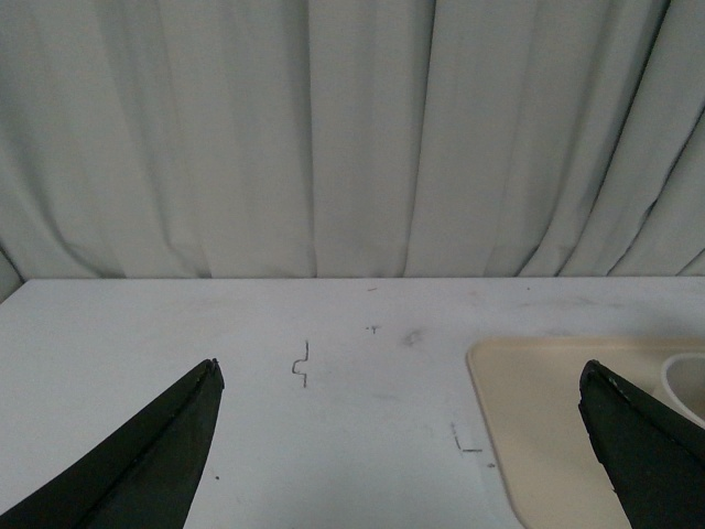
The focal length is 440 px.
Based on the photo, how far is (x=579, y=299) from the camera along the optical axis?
22.91 inches

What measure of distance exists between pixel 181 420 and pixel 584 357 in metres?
0.499

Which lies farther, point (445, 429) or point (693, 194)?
point (693, 194)

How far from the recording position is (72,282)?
24.10 inches

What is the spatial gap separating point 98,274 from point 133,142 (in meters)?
0.232

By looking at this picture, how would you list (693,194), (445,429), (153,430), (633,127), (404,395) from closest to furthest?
(153,430) → (445,429) → (404,395) → (633,127) → (693,194)

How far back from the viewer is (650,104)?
467 millimetres

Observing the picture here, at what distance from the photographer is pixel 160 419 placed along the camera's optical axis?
78mm

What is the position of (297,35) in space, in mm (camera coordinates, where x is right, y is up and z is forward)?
(-53, 231, 429)

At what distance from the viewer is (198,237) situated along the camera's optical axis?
0.569 meters

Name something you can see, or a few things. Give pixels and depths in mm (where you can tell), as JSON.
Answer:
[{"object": "grey curtain", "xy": [332, 132], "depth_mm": 473}, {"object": "plate", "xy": [529, 419]}]

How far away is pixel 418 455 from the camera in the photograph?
14.74 inches

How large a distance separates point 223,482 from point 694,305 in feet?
1.988

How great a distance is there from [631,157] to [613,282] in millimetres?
195

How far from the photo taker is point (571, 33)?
0.433 meters

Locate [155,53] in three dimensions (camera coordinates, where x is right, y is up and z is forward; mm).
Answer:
(-198, 219, 439)

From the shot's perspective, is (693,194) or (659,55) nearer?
(659,55)

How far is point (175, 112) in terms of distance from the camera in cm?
46.9
